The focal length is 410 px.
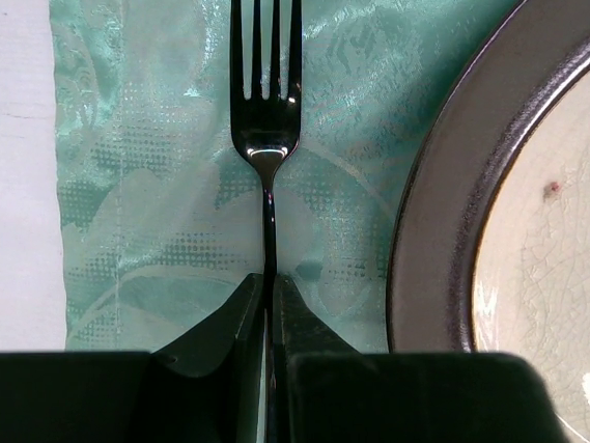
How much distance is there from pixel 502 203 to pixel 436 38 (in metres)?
0.05

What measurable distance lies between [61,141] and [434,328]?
15.6cm

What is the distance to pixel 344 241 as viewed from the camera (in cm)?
14.0

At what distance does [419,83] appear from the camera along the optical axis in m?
0.12

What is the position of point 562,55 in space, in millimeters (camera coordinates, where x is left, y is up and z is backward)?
(-67, 42, -105)

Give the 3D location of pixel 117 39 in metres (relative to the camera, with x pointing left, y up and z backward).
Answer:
(0.065, 0.067, -0.149)

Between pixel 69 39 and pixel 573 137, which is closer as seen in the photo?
pixel 573 137

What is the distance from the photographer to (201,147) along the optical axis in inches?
5.80

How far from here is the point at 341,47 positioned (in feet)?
0.42

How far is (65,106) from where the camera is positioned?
159 millimetres

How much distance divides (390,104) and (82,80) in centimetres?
11.6

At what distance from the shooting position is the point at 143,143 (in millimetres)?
153

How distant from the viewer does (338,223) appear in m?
0.14

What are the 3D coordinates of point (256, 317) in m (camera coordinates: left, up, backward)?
(0.011, -0.027, -0.112)

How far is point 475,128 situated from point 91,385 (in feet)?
0.35

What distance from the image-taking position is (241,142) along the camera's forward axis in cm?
13.7

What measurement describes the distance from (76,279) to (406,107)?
15.0 centimetres

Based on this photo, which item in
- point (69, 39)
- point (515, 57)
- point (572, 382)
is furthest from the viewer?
point (69, 39)

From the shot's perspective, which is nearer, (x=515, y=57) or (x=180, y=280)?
(x=515, y=57)

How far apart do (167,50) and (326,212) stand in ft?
0.26

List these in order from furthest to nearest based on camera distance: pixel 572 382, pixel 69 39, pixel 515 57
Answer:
pixel 69 39 > pixel 572 382 > pixel 515 57

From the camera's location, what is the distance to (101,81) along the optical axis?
15.3 centimetres
